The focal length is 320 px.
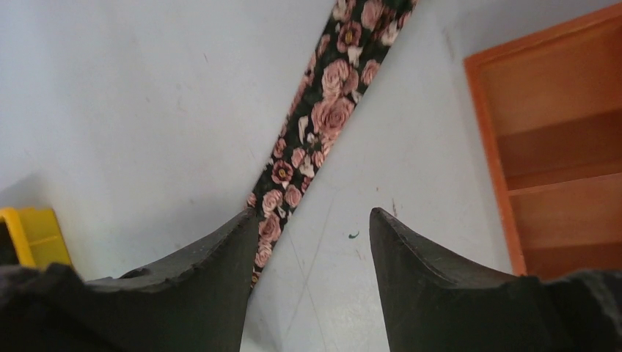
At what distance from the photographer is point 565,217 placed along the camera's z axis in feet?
0.728

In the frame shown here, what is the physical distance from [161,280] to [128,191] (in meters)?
0.418

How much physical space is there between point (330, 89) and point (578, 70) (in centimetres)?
17.4

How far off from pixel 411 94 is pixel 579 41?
109 mm

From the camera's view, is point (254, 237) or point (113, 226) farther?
point (113, 226)

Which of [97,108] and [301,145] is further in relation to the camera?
[97,108]

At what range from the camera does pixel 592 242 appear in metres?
0.217

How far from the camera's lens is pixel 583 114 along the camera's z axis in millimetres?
207

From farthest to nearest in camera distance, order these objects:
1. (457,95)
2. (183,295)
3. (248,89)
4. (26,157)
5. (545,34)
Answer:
1. (26,157)
2. (248,89)
3. (457,95)
4. (545,34)
5. (183,295)

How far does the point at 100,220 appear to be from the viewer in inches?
18.34

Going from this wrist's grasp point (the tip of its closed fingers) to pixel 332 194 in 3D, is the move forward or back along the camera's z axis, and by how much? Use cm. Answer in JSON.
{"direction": "forward", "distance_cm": 15.0}

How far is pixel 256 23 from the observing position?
30.4cm

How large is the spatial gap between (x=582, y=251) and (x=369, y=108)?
0.188 metres

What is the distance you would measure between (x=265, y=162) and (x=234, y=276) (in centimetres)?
22.4

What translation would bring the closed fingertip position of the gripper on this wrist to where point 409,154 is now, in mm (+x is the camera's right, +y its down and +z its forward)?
(81, -36, 115)

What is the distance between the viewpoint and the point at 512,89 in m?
0.223

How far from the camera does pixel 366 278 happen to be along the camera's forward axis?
29.9 centimetres

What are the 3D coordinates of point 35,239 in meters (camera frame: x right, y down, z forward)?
(-0.427, 0.097, 0.479)

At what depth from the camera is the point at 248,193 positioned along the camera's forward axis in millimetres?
341

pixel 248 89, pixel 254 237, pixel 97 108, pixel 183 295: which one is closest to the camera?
pixel 183 295

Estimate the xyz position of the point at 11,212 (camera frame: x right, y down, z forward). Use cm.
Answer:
(-44.9, 5.3, 46.4)

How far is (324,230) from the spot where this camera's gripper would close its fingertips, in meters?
0.164

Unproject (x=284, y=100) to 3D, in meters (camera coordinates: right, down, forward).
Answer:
(-0.028, -0.073, 0.304)

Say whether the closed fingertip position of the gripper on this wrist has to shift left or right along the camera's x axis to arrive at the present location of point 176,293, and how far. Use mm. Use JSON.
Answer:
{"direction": "left", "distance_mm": 27}

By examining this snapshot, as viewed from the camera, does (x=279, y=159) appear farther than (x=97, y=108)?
No

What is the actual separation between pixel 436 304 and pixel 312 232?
251 millimetres

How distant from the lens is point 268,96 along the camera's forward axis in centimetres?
31.1
